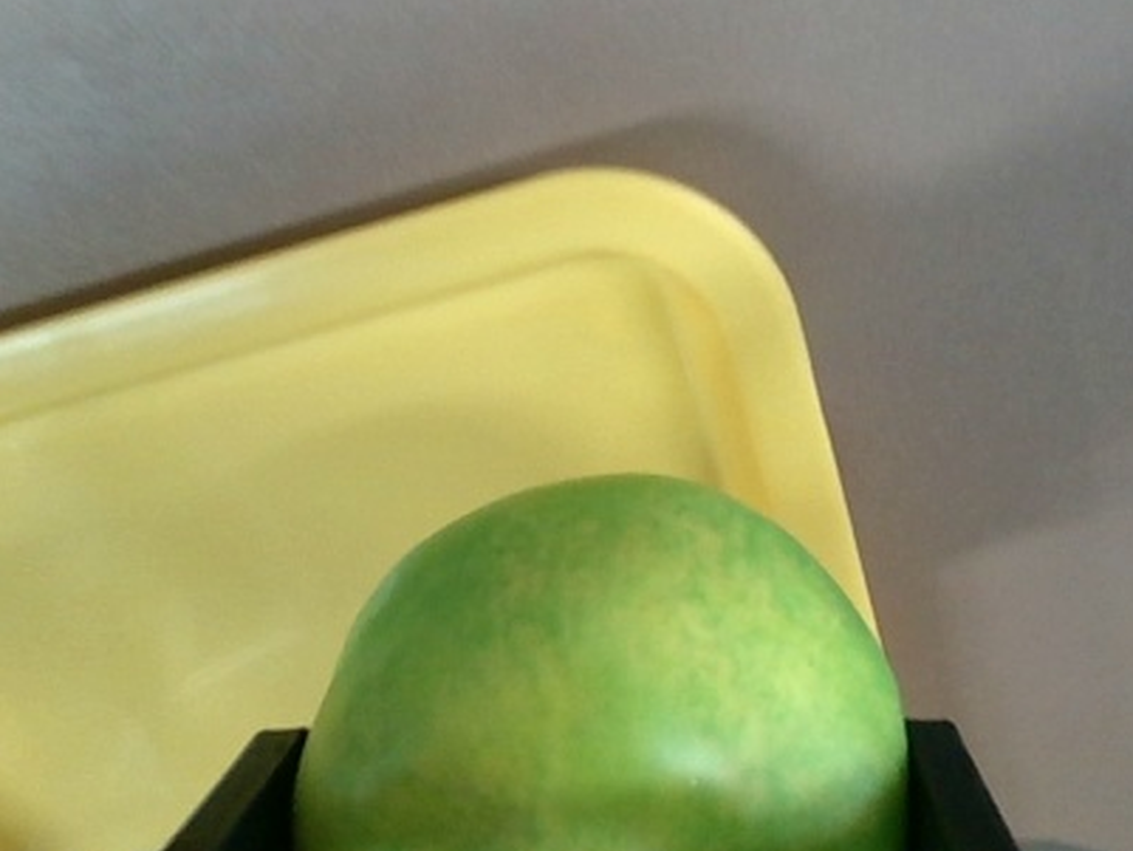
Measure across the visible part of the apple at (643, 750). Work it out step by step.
Actual size ≈ 7.4 cm
Edge pixels: (303, 750), (905, 750)
Size in pixels = 905 - 303 = 602 px
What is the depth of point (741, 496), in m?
0.233
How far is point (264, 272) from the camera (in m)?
0.196
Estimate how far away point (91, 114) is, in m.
0.211
